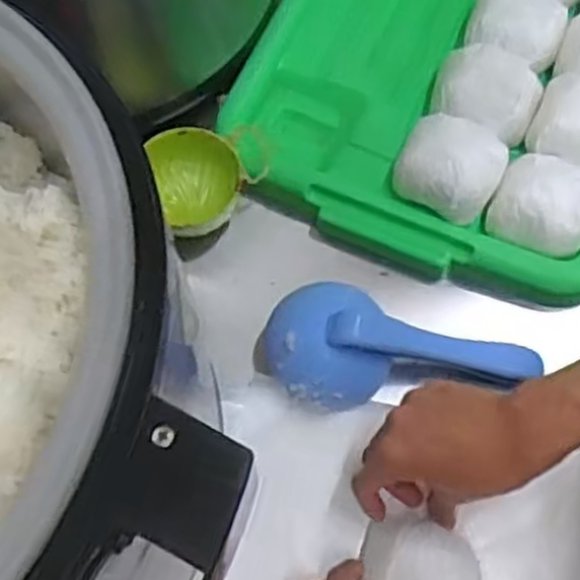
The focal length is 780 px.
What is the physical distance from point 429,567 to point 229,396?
0.185 m

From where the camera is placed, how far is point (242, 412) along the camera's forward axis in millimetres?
587

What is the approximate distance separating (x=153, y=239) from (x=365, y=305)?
281mm

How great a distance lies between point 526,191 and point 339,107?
184mm

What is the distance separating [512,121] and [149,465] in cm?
45.6

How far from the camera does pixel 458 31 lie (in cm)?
69.7

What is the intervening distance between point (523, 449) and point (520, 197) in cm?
22.9

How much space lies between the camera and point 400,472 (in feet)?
1.571

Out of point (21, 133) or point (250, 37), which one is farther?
point (250, 37)

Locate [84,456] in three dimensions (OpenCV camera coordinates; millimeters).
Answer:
(-71, 58, 276)

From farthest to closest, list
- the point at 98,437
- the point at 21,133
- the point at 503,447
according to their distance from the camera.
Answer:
the point at 503,447
the point at 21,133
the point at 98,437

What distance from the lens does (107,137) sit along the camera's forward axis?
0.315m

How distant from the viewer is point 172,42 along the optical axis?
0.644 meters

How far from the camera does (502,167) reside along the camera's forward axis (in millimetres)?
604

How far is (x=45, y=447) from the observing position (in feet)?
0.927

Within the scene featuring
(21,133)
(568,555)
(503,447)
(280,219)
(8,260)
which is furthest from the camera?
(280,219)

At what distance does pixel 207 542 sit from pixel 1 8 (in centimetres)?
23.9

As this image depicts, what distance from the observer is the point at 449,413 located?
47.8 centimetres

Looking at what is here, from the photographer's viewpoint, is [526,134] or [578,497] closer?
[578,497]

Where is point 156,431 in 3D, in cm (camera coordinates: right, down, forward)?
(-4.7, 5.0, 27.9)

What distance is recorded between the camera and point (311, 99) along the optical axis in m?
0.689

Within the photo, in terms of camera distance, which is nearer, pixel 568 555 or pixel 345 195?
pixel 568 555

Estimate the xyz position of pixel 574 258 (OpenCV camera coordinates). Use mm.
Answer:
(220, -25, 596)
